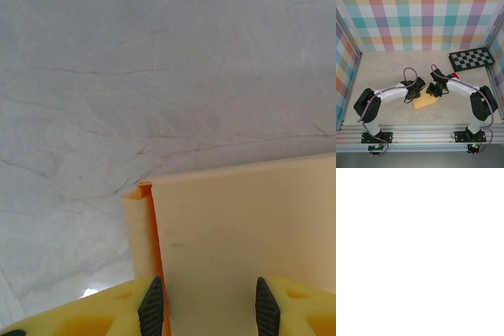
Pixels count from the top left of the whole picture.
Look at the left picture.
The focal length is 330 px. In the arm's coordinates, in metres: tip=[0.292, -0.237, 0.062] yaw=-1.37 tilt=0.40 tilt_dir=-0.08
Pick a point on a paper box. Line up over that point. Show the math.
Paper box: pixel (321, 219)
Going straight down, the gripper lands at: (208, 290)
Error right in the image ≈ 0.035 m
Error up in the image ≈ 0.019 m
Image right, in the arm's axes = (cos(yaw), sin(yaw)) = (cos(-1.37), sin(-1.37)) = (0.199, -0.980)
Image up, in the arm's axes = (-sin(yaw), cos(yaw)) = (0.980, 0.199)
Move = error right × image right + error up × image up = 0.035 × (0.199, -0.980) + 0.019 × (0.980, 0.199) = (0.026, -0.031) m
New position = tip + move = (0.292, -0.237) + (0.026, -0.031) = (0.318, -0.268) m
Distance to move = √(0.026² + (-0.031)²) = 0.040 m
Lined up already (within 0.02 m)? 0.040 ≥ 0.02, so no
